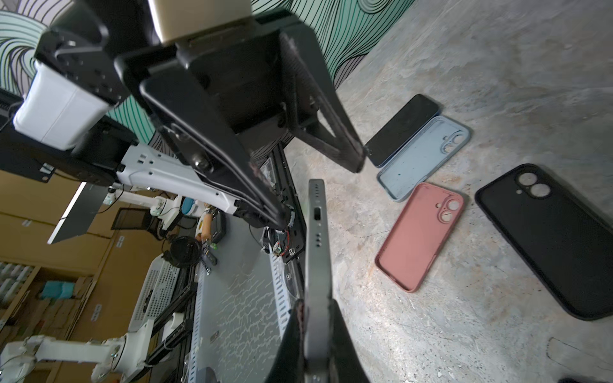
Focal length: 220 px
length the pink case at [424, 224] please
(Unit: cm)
about 15.1 cm
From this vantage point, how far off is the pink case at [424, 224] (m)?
about 0.328 m
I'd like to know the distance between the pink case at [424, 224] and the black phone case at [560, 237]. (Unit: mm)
about 138 mm
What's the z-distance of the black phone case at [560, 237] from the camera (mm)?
about 229 mm
